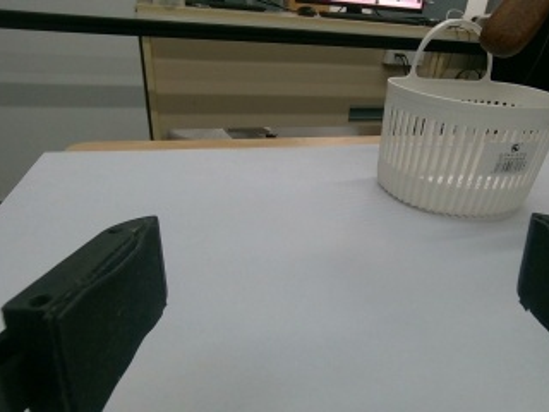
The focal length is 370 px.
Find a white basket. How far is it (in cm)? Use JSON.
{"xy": [469, 131], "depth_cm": 28.9}
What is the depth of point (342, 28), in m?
1.324
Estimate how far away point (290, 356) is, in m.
0.188
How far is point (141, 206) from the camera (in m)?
0.308
